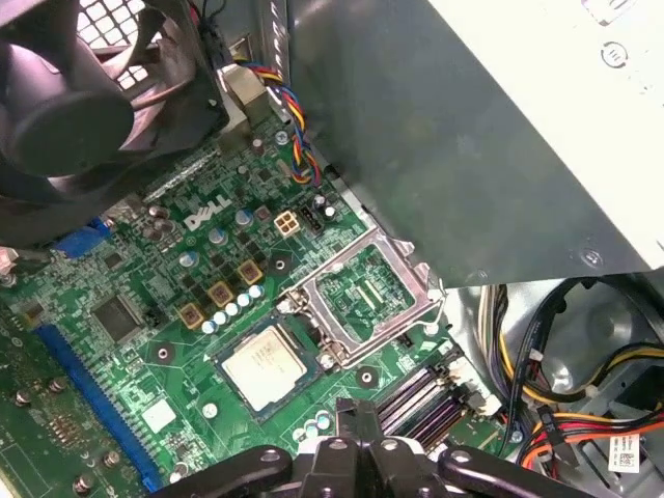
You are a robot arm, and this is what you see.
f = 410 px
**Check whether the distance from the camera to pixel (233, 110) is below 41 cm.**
yes

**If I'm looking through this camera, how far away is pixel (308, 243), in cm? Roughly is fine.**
22

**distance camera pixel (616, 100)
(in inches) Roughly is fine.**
3

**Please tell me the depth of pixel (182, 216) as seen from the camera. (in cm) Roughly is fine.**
22

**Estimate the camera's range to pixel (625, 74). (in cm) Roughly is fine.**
9

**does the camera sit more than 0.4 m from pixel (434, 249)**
no

